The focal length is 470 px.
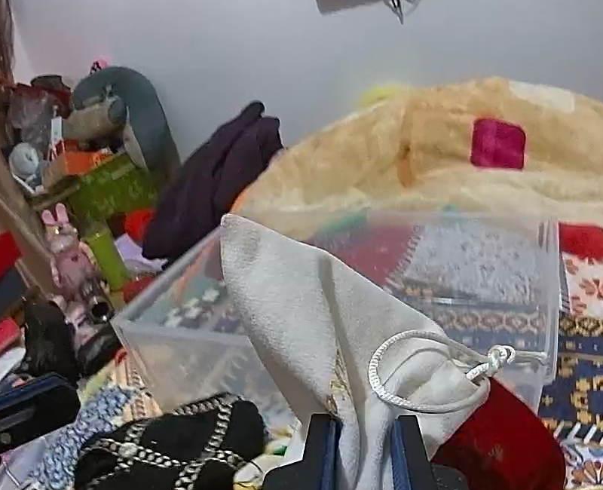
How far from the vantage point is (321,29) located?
4.892 feet

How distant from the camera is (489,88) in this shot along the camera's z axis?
720mm

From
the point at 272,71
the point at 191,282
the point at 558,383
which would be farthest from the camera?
the point at 272,71

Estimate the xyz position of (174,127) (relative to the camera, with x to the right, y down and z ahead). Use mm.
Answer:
(-541, -505, 1892)

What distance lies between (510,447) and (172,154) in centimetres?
193.7

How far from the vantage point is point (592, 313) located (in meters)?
0.35

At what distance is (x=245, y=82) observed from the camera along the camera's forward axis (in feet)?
5.54

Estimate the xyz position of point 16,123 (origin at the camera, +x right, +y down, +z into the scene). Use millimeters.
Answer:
(-1353, -623, 1867)

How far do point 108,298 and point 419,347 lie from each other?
1.05m

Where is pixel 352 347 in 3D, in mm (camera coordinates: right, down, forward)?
(14, 28, 127)

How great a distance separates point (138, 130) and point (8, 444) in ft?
5.84

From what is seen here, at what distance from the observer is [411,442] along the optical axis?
0.313 feet

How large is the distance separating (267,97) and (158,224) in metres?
0.90

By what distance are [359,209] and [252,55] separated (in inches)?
45.57

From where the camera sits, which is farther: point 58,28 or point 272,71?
point 58,28

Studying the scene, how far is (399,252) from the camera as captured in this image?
1.529ft

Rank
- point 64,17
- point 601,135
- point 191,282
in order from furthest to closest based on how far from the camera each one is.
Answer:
point 64,17, point 601,135, point 191,282

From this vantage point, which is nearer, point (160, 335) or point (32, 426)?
point (32, 426)

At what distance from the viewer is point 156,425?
0.21 metres

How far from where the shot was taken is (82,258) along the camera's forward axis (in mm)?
1153

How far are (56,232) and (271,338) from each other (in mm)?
1190

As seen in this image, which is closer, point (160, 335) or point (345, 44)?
point (160, 335)

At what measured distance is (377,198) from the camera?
2.347 feet
